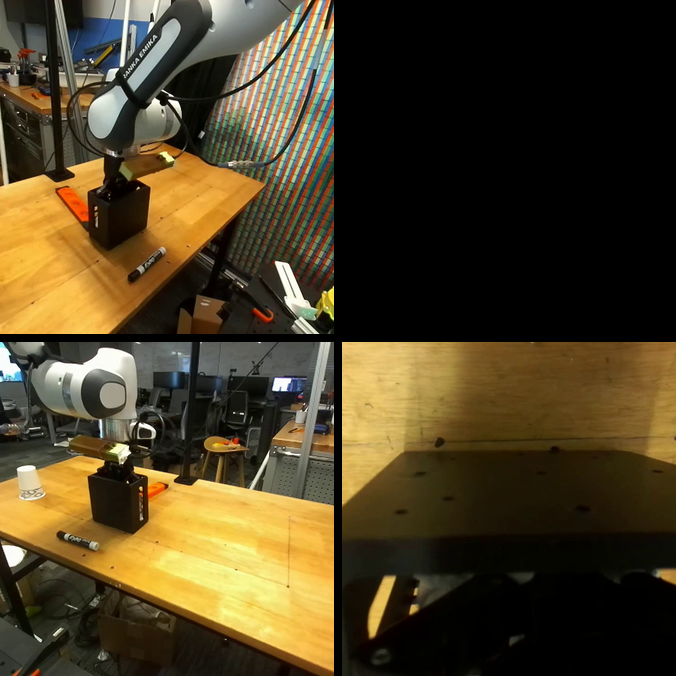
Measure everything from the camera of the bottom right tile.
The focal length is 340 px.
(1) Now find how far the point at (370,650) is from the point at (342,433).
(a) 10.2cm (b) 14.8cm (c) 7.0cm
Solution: (b) 14.8cm
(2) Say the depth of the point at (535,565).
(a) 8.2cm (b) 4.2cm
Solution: (a) 8.2cm
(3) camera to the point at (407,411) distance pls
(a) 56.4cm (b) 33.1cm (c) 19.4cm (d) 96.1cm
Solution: (c) 19.4cm
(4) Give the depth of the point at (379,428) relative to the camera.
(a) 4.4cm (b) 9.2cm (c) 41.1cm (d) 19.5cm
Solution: (d) 19.5cm
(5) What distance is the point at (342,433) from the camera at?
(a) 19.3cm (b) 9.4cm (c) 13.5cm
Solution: (a) 19.3cm
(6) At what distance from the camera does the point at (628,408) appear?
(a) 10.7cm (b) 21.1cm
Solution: (b) 21.1cm
